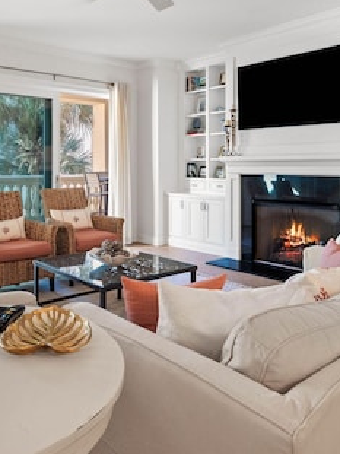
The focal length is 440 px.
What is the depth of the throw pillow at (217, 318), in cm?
129.2
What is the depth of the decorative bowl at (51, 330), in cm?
122.0
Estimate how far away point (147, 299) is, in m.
1.51
